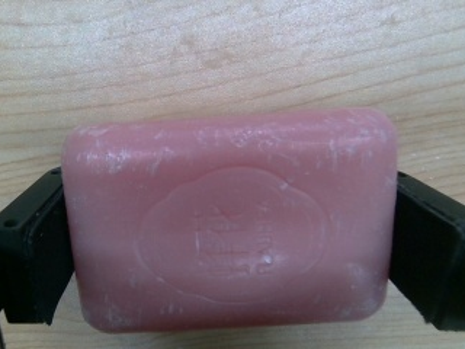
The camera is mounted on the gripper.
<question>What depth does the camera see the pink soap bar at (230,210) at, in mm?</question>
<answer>69 millimetres</answer>
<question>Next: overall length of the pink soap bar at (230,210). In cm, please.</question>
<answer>7.4 centimetres</answer>
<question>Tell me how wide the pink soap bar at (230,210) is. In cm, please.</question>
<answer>4.9 centimetres</answer>
